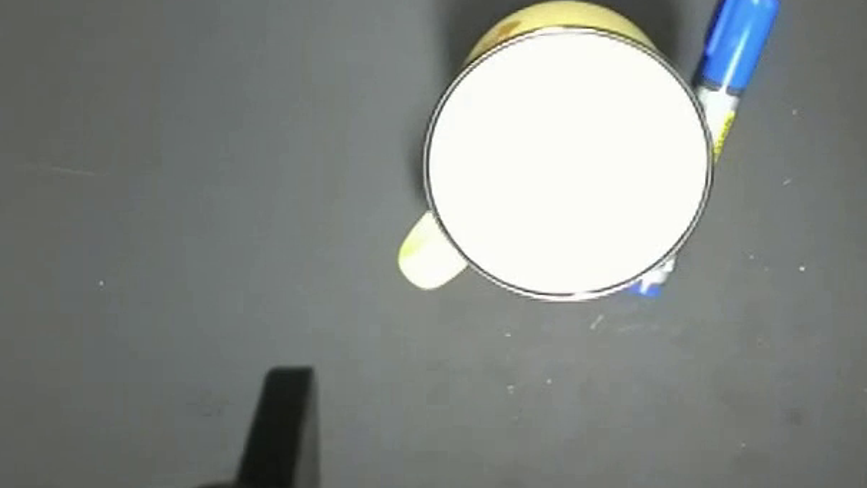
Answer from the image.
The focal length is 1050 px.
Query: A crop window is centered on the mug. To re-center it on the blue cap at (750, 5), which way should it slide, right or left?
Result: right
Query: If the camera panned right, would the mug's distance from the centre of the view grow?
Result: no
